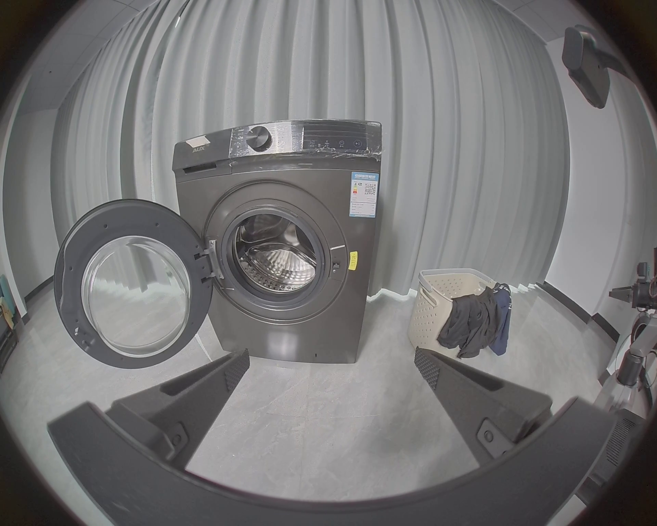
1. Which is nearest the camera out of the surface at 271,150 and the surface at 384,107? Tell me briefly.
The surface at 271,150, it seems.
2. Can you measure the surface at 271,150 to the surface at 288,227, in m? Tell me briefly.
Estimated: 0.387 m.
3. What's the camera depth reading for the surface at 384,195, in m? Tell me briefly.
Approximately 0.868 m.
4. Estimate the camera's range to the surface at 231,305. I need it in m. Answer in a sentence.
Its depth is about 0.564 m.
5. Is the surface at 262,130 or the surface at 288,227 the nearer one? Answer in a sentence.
The closer one is the surface at 262,130.
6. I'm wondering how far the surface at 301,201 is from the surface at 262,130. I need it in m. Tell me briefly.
Just about 0.199 m.
